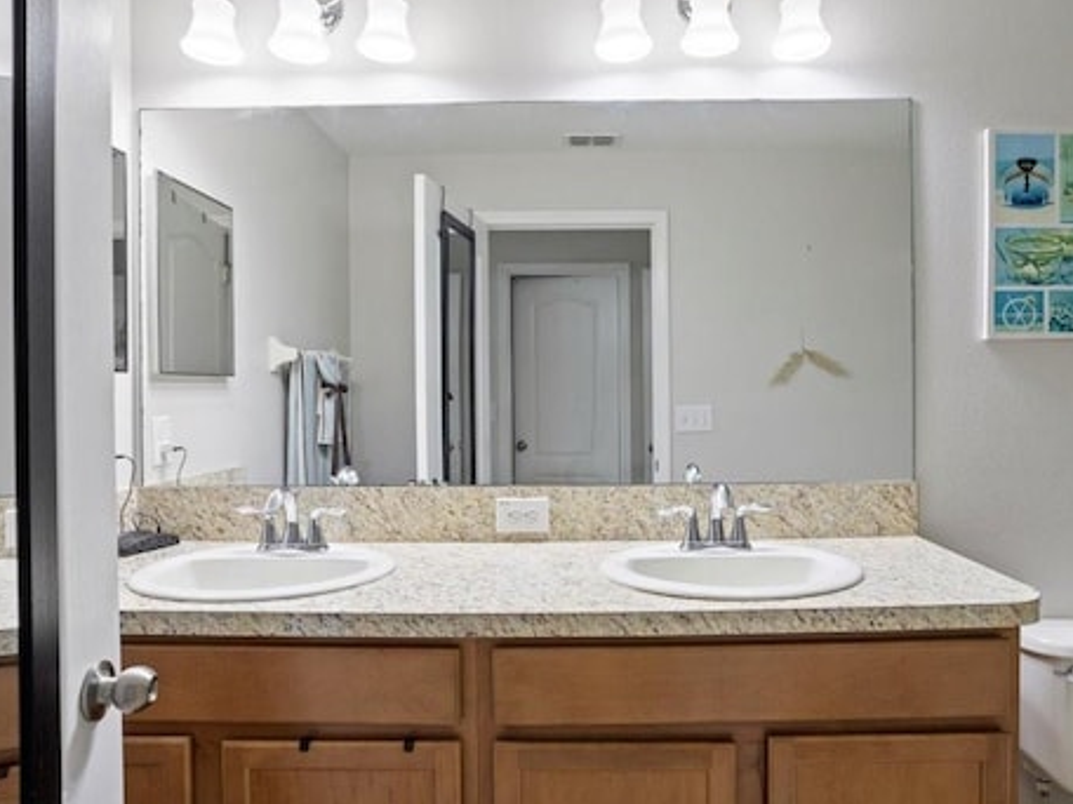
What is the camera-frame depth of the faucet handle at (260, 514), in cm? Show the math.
Edges: (272, 489), (272, 550)
Real size parallel to the image plane ≈ 14.1 cm
Size in the image = 550 - 489 = 61 px
Focal length ≈ 810 px
Distance from the camera = focal length × real size / size in the image = 810 × 14.1 / 61 = 187.2 cm
